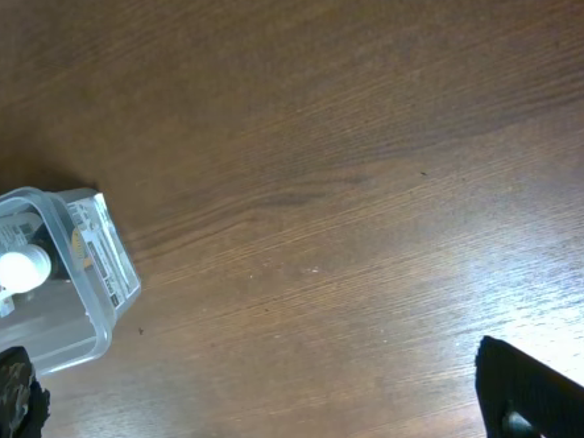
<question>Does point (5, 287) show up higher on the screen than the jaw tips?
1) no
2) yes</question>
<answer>2) yes</answer>
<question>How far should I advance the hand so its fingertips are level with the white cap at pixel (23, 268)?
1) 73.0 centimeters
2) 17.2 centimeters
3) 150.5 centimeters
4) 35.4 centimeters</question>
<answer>2) 17.2 centimeters</answer>
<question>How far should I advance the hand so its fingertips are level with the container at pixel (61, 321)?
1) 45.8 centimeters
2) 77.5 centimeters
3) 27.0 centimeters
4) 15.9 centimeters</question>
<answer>3) 27.0 centimeters</answer>
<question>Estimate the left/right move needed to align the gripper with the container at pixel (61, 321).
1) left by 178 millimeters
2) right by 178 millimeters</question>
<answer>1) left by 178 millimeters</answer>
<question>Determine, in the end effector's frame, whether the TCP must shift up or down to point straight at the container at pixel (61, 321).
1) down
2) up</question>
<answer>1) down</answer>
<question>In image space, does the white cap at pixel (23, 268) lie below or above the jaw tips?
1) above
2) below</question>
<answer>1) above</answer>
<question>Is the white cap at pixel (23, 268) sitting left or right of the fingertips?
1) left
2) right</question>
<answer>1) left</answer>
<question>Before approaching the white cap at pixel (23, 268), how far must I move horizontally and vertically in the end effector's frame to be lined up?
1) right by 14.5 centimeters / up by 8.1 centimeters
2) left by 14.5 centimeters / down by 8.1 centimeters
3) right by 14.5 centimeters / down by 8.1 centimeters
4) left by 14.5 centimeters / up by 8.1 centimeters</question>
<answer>2) left by 14.5 centimeters / down by 8.1 centimeters</answer>
